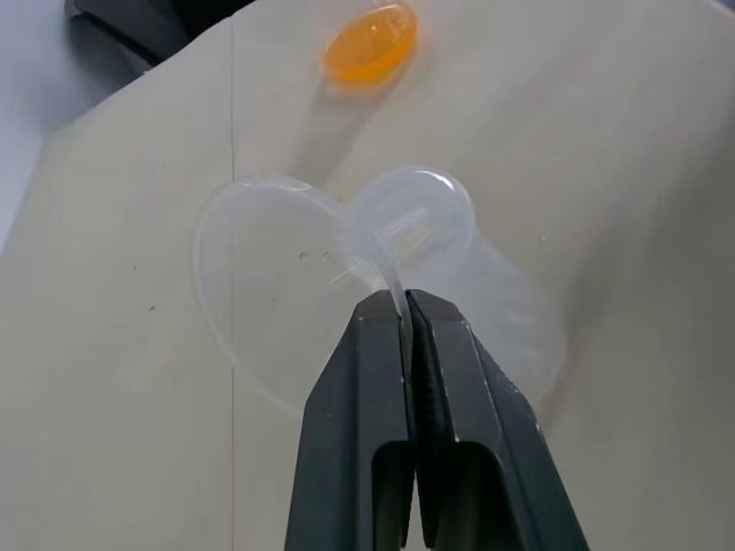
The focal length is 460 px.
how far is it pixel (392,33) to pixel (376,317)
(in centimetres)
~40.8 centimetres.
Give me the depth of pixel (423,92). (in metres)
~0.389 metres.
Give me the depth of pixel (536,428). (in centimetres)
~6.1 centimetres.
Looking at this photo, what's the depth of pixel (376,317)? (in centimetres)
~7.6 centimetres.
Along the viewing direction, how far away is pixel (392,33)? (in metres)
~0.412 metres.
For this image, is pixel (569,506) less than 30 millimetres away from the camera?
No.
